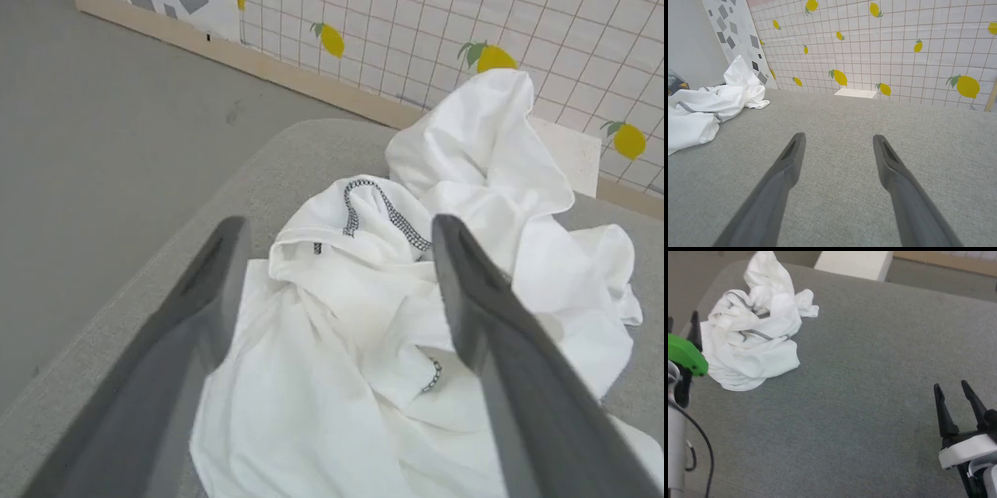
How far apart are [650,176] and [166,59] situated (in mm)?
1083

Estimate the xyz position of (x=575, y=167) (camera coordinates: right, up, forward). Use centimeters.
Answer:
(40.1, 13.6, 75.9)

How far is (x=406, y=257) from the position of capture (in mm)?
267

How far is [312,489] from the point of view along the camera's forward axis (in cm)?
20.0

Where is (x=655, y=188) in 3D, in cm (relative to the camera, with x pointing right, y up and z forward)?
(58.6, 11.1, 83.6)

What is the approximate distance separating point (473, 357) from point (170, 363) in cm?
5.3

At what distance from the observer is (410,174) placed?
327 mm

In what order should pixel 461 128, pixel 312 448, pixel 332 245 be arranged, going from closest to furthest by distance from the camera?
pixel 312 448 → pixel 332 245 → pixel 461 128

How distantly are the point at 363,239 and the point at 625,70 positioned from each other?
0.700 m

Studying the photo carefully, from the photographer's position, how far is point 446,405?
20.5 cm

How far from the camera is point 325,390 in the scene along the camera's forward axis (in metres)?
0.202

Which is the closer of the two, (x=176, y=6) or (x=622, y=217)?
(x=622, y=217)

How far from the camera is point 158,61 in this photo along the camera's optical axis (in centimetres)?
109.9

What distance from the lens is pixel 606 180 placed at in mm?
867

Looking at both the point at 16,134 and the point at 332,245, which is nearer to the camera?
the point at 332,245

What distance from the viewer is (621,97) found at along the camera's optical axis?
2.474ft

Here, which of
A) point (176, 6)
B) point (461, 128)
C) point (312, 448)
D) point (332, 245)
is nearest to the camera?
point (312, 448)

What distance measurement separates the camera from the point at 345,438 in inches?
7.58

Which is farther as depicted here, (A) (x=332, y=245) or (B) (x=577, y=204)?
(B) (x=577, y=204)

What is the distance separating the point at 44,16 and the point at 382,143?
4.224 ft

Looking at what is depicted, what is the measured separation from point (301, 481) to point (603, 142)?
845 millimetres

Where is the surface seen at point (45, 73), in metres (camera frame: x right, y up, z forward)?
(-0.682, 0.418, 1.039)

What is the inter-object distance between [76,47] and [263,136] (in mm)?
608
